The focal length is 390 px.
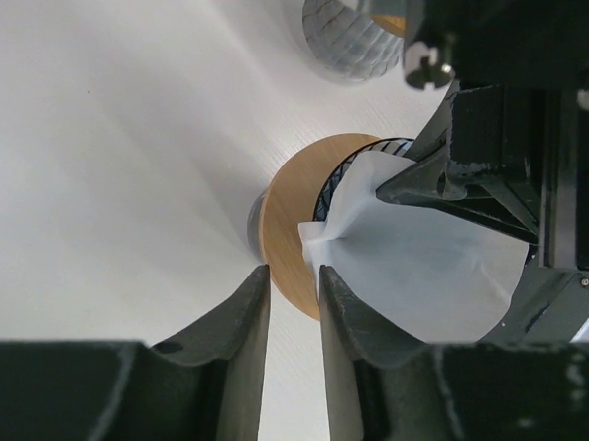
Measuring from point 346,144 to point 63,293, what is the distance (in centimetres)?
25.9

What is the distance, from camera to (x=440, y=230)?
8.12 inches

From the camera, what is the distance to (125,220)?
1.087ft

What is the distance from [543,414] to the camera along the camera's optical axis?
30 mm

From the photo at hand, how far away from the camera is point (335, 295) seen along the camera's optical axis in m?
0.11

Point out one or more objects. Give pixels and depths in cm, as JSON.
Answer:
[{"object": "table", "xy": [97, 146], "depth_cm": 32.6}]

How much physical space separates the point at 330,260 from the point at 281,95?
0.747 feet

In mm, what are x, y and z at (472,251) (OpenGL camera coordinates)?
(96, -17, -207)

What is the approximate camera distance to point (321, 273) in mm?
135

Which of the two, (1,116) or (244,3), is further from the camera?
(244,3)

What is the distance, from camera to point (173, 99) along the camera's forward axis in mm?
342

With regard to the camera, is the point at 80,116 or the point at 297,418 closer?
the point at 80,116

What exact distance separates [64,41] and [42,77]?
0.117 ft

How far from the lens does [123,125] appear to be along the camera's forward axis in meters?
0.33

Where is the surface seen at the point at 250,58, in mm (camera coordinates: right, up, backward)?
(-41, 150, -362)

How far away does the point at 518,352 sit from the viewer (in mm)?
34

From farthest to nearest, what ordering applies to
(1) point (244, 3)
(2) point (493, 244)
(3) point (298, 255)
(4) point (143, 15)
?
(1) point (244, 3) → (4) point (143, 15) → (3) point (298, 255) → (2) point (493, 244)

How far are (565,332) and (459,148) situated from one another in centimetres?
50.4
